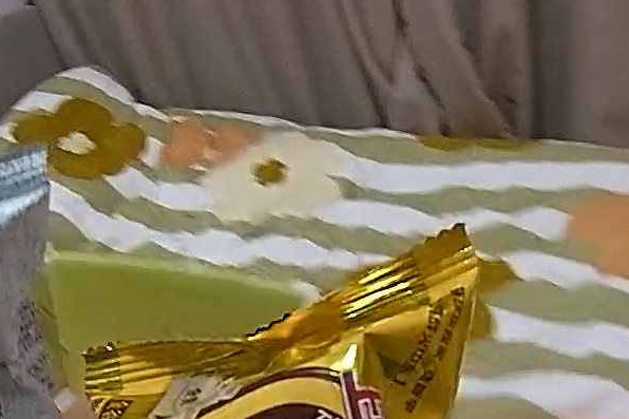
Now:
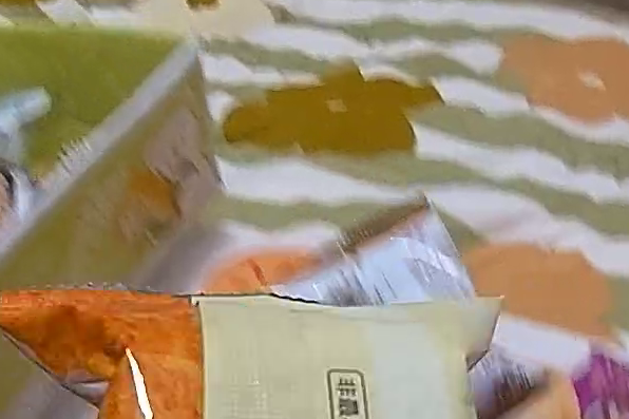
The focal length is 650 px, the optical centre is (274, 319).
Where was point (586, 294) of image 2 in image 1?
out of view
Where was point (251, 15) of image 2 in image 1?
[319, 189]
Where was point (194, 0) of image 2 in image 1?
[262, 174]
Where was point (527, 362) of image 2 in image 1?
out of view
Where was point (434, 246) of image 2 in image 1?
out of view
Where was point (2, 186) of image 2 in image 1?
out of view
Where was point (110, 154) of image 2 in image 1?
out of view
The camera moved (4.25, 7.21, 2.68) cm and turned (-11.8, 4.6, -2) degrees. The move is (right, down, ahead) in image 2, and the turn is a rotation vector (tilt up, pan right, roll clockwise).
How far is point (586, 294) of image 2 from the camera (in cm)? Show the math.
Match in image 1: out of view, so can't triangulate
Estimated depth ≈ 58.9 cm
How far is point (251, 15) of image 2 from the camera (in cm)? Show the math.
Match in image 1: (319, 189)
Lens distortion: too large to triangulate
Estimated depth ≈ 103.0 cm
